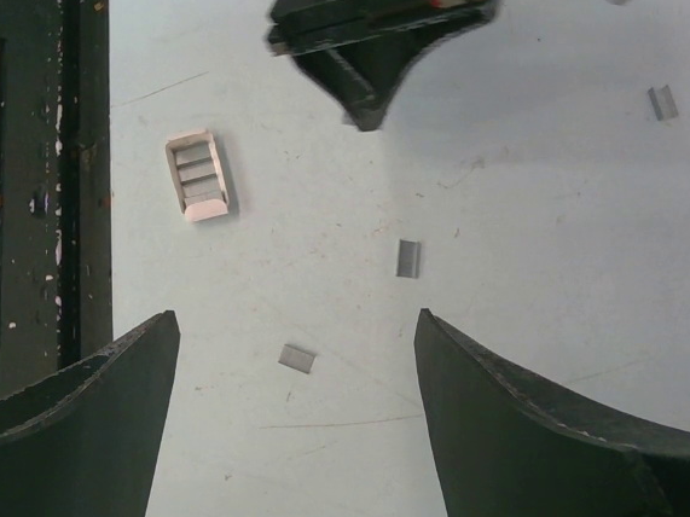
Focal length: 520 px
**Question:** I'm wondering how far pixel <81, 253> is from pixel <340, 168>. (in inches)
**Answer:** 7.5 in.

**Question:** I'm wondering how far pixel <378, 516> is from pixel <48, 369>. (in inches)
**Answer:** 9.2 in.

**Question:** I'm wondering how far pixel <381, 162> is from pixel <11, 248>. (in inches)
**Answer:** 10.4 in.

**Question:** Along the viewing direction, how far away is pixel <378, 516>? (in inches)
**Answer:** 13.1 in.

**Question:** Quick one: depth of pixel <48, 369>? (in inches)
**Answer:** 12.7 in.

**Question:** is the camera less than 20 in away from pixel <381, 162>
(yes/no)
**Answer:** Yes.

